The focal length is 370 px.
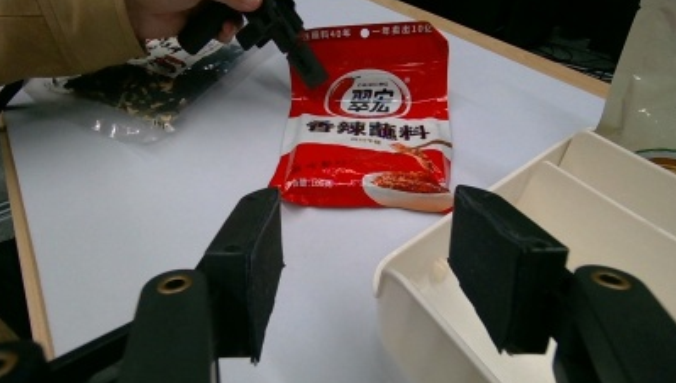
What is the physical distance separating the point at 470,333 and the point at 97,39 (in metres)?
0.368

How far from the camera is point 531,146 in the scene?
0.330m

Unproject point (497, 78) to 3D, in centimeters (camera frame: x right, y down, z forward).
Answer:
(17.8, -12.6, 41.1)

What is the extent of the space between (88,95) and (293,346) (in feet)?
1.113

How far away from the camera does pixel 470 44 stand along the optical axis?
1.533 feet

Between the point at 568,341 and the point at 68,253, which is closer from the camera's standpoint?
the point at 568,341

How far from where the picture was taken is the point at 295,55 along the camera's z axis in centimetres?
33.9

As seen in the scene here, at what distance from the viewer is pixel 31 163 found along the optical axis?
0.328m

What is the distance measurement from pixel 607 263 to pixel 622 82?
120 mm

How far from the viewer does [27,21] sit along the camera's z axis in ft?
0.949

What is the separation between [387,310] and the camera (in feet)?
0.544

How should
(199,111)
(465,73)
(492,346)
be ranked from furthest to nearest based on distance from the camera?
(465,73) → (199,111) → (492,346)

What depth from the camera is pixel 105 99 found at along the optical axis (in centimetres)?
36.7

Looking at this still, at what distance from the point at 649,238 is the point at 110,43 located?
0.410 meters

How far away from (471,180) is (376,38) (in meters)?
0.168

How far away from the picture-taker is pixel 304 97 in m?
0.378

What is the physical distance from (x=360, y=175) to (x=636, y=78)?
0.618ft

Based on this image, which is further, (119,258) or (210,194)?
(210,194)

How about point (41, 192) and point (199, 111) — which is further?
point (199, 111)

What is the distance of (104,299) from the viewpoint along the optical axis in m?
0.235

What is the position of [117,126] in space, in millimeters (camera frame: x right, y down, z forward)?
(-214, -63, 353)

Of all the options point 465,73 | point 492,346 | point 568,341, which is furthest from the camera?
point 465,73

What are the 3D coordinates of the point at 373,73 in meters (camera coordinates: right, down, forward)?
(0.037, -0.122, 0.380)
